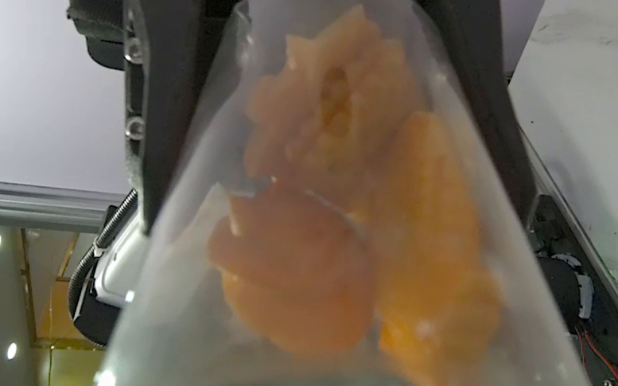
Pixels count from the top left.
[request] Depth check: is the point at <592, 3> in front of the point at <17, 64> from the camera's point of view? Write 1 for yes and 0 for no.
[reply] 1
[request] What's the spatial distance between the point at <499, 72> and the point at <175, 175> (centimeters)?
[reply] 7.7 cm
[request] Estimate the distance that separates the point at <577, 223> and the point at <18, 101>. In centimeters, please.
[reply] 68.5 cm
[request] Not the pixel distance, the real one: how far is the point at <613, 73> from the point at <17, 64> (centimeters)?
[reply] 68.3 cm
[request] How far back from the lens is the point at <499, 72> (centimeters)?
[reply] 12.2 cm
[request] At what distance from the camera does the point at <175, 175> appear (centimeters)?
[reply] 9.3 cm
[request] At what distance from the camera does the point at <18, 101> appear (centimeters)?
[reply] 70.9 cm
